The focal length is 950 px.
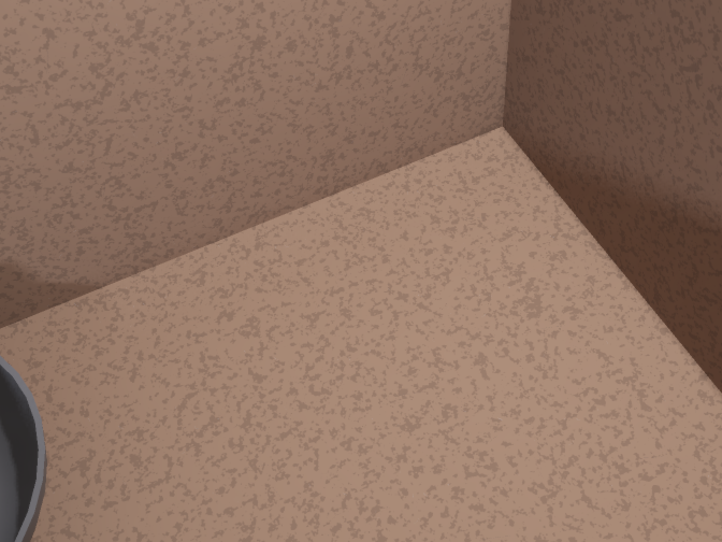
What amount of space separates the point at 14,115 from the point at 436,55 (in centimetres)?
23.0

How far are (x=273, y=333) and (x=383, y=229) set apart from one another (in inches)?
3.72

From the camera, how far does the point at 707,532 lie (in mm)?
444

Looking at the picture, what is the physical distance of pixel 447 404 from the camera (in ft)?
1.625

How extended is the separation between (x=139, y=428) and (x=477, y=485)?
179 millimetres

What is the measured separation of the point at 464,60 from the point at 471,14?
0.032m

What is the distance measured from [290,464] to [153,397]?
0.086 meters

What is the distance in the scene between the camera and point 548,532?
450 millimetres

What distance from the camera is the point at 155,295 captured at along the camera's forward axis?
55.2 centimetres

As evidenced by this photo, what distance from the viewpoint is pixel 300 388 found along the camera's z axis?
0.508 m

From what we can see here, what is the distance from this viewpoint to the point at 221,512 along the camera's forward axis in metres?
0.469

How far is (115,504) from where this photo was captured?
0.476 metres

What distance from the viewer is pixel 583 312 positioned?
52.3 cm

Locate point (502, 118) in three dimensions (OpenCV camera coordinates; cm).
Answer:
(9.1, -9.8, 60.7)

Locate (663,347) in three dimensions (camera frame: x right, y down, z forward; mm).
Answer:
(164, 42, 506)

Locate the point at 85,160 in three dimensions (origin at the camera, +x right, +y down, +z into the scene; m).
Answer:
(-0.139, -0.056, 0.484)

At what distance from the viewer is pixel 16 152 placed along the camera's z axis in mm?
462
